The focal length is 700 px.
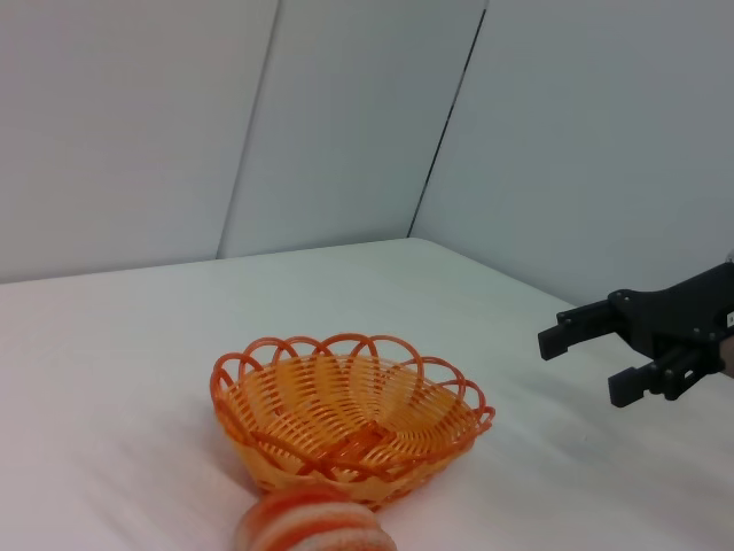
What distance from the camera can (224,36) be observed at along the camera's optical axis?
521mm

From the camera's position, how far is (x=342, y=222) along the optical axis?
0.784m

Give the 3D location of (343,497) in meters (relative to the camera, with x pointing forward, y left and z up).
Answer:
(0.286, 0.006, -0.089)

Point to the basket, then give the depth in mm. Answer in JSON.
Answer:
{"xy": [350, 419], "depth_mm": 409}

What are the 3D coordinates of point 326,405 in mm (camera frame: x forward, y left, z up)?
(411, 19, -75)

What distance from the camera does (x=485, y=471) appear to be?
422 mm

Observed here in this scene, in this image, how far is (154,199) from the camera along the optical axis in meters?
0.532

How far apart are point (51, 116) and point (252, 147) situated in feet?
0.634

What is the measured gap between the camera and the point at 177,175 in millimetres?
541

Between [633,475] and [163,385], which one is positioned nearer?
[163,385]

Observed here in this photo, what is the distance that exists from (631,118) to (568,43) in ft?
0.382

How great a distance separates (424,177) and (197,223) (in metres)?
0.408

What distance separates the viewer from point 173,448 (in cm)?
34.8

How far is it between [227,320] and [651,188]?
52.6 cm

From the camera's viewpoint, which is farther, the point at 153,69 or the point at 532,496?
the point at 153,69

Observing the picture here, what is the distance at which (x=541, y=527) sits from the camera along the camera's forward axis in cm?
38.5

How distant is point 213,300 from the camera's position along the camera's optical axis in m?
0.532

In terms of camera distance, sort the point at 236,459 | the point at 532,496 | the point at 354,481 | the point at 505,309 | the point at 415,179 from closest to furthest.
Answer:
the point at 354,481, the point at 236,459, the point at 532,496, the point at 505,309, the point at 415,179
